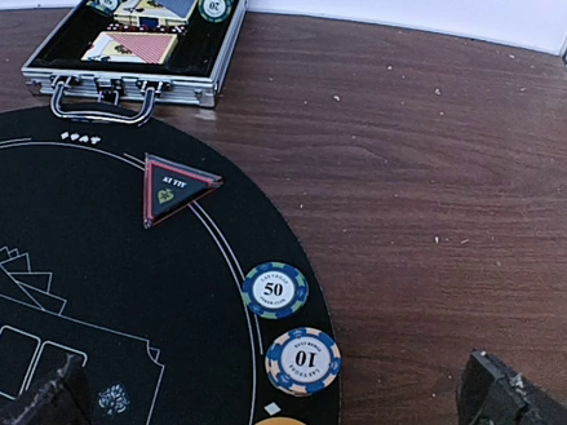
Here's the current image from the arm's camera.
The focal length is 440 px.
the red-edged black triangle side relative to gripper (left/right): left
tool tip to the red-edged black triangle along axis (millimeters): 231
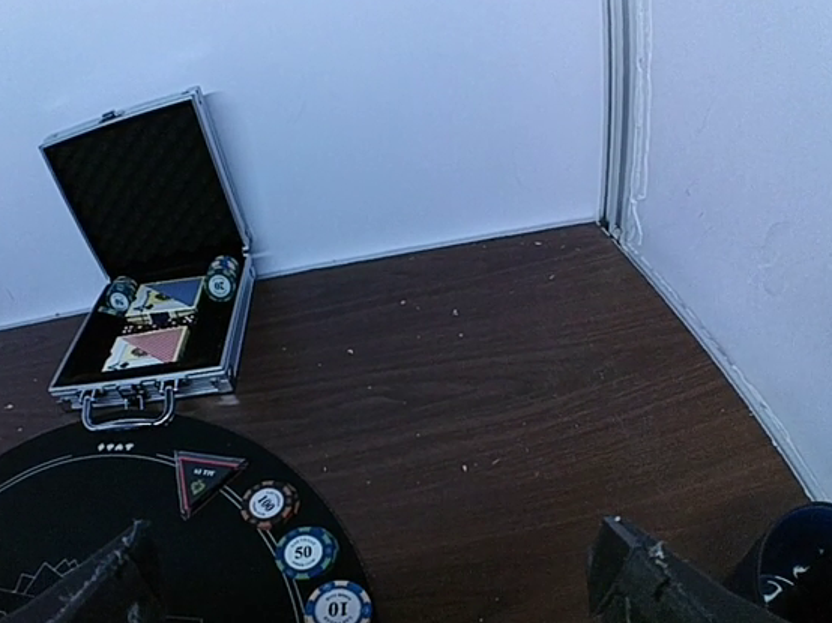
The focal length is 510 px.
the triangular marker @ x=203, y=473 side relative to gripper (left/right): left
tool tip to the triangular marker @ x=203, y=473 along axis (millimeters): 222
